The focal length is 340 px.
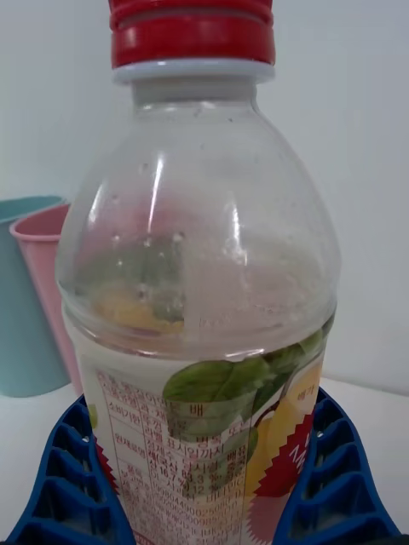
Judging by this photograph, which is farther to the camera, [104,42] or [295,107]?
[104,42]

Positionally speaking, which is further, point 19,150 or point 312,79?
point 19,150

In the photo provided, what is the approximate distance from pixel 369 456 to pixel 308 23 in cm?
37.5

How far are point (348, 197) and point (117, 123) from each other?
26.6 centimetres

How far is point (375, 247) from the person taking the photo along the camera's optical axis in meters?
0.315

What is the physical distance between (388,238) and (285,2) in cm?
21.8

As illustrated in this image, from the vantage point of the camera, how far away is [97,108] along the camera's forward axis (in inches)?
15.28

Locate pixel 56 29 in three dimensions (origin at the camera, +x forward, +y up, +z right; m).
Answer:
(0.371, 0.276, -0.162)

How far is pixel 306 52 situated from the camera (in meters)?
0.278

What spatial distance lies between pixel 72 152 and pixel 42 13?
148 millimetres

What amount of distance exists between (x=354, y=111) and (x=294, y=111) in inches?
1.99

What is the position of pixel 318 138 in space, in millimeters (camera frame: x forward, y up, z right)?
(299, 123, 105)

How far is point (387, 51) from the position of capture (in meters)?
0.256

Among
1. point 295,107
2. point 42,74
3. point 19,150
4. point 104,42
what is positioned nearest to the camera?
point 295,107

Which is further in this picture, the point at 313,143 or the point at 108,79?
the point at 108,79

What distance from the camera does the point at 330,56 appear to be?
272 millimetres

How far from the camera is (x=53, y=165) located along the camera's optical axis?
1.498ft

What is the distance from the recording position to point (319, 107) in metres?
0.289

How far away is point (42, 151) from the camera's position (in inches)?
17.92

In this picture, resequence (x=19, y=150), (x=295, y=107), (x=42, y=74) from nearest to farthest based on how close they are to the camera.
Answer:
1. (x=295, y=107)
2. (x=42, y=74)
3. (x=19, y=150)

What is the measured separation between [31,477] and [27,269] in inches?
8.07

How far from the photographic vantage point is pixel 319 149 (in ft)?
0.991

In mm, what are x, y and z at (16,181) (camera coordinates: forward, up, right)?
(505, 142, -280)
